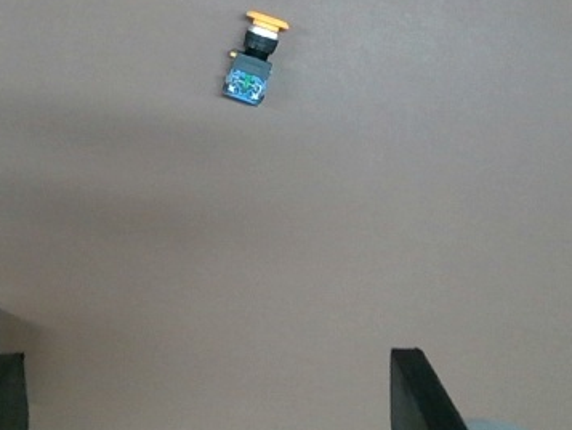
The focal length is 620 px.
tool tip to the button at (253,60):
389 millimetres.
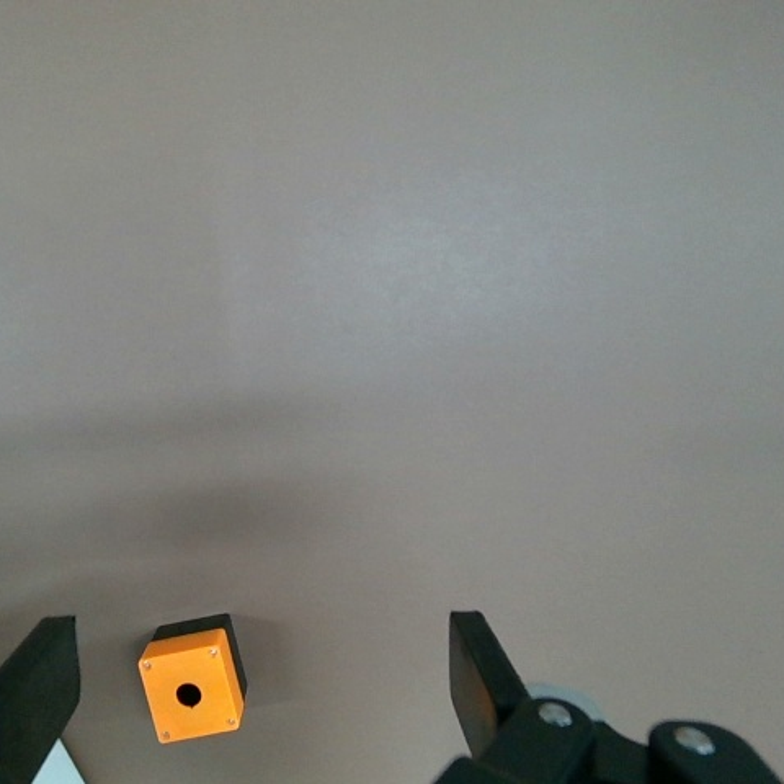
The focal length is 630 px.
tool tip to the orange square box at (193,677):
413 millimetres.
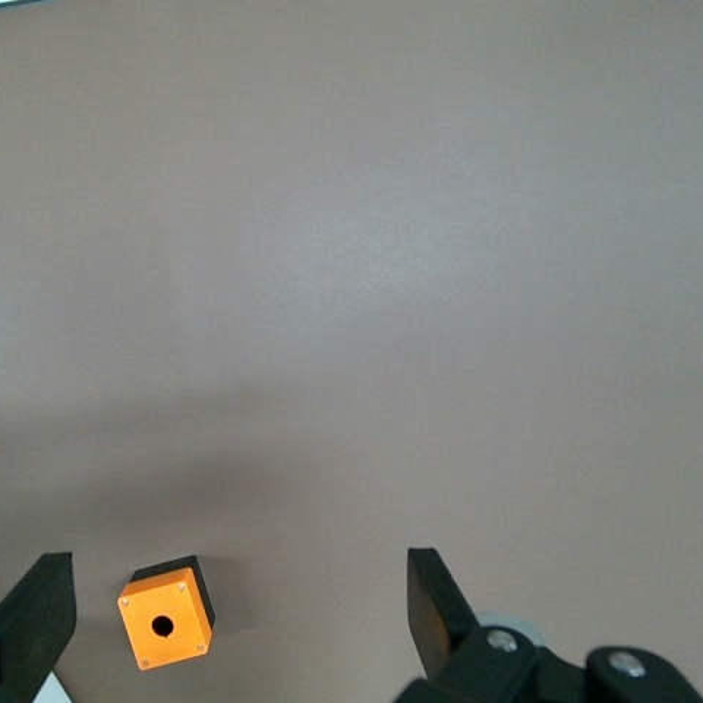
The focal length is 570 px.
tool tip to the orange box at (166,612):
442 millimetres.
